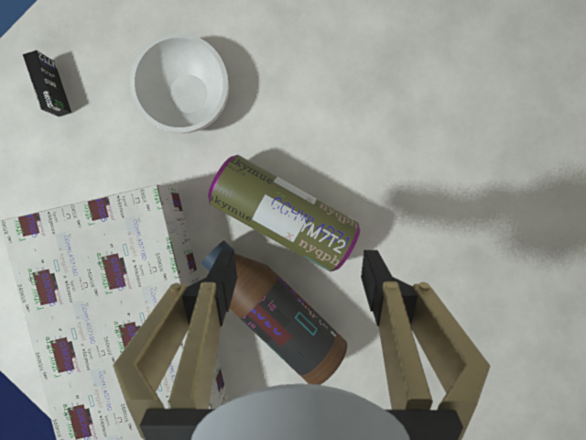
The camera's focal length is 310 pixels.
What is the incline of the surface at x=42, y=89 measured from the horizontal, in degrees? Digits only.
1
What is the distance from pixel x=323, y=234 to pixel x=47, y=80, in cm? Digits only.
29.2
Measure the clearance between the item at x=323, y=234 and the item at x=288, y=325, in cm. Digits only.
2.3
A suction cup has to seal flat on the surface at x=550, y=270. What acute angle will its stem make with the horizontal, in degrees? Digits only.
90
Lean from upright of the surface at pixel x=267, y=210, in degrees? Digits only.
81
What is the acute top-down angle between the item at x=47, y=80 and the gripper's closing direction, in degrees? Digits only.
73
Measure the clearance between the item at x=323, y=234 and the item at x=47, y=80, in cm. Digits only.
16.7
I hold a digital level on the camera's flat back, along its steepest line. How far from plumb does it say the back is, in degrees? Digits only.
88
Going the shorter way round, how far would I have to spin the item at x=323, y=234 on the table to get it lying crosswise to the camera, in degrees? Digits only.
29
